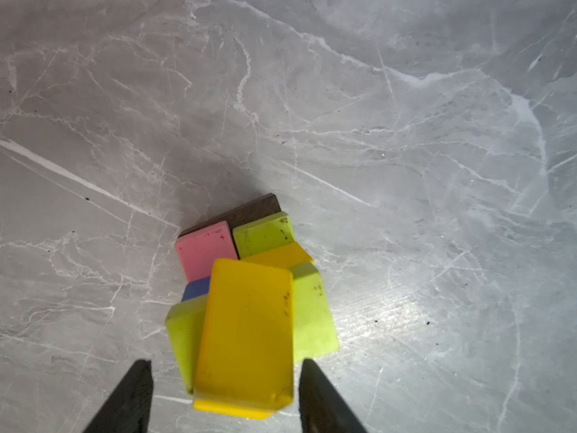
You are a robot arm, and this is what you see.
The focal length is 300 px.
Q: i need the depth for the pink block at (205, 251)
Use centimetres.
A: Roughly 14.9 cm.
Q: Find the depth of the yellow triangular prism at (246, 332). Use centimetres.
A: Around 9.2 cm.
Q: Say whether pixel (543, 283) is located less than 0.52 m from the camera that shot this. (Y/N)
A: Y
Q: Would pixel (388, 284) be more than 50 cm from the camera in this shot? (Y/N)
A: N
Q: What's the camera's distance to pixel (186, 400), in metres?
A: Looks like 0.206 m.
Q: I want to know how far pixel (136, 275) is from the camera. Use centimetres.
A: The camera is 18.6 cm from pixel (136, 275).
